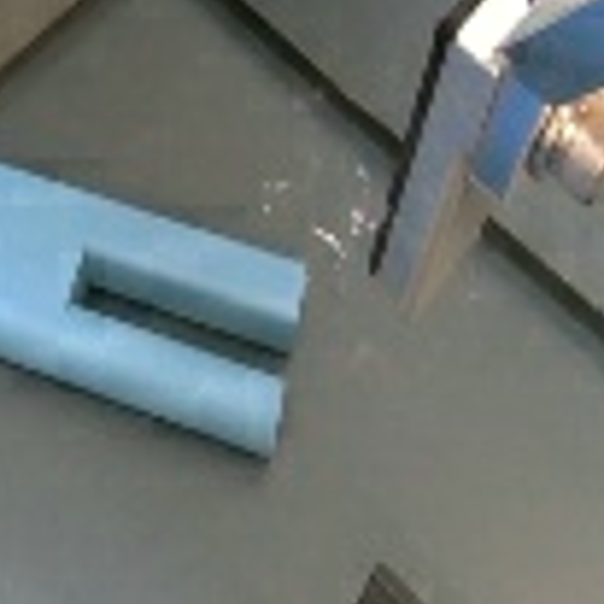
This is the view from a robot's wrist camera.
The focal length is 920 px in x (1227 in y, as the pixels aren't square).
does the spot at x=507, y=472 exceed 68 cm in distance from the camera No
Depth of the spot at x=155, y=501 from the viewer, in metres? 0.299 m
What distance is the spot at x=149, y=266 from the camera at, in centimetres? 31.3 cm
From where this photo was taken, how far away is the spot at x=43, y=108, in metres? 0.359 m
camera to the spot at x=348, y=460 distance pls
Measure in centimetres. 31.6 cm
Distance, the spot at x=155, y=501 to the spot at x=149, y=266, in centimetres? 5.9 cm
